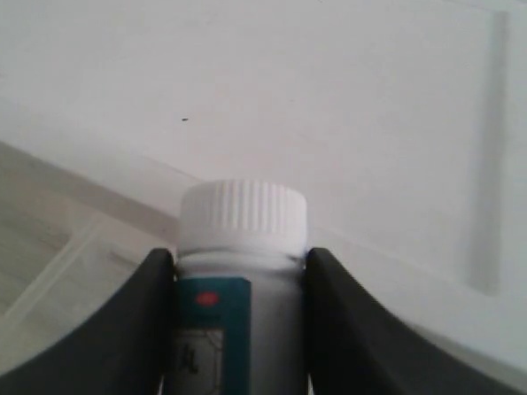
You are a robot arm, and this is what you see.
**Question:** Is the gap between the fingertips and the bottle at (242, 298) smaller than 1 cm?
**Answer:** No

